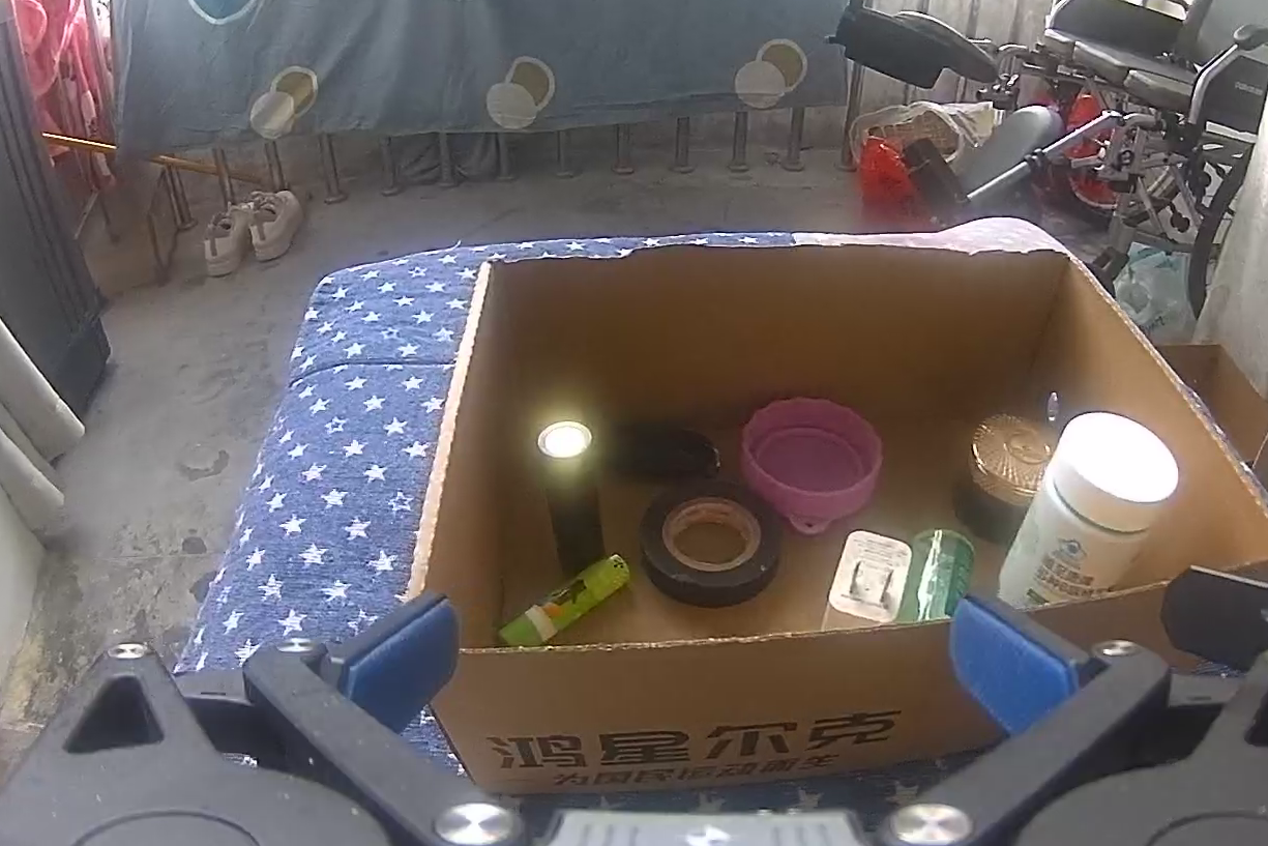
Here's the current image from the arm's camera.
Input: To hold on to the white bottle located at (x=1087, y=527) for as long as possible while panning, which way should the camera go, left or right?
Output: right
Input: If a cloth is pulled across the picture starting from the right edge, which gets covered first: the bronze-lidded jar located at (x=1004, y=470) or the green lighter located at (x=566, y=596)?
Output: the bronze-lidded jar
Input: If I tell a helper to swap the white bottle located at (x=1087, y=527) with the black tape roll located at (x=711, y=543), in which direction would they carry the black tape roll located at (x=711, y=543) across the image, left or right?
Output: right
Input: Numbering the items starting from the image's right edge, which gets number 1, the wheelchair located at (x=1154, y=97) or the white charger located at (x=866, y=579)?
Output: the wheelchair
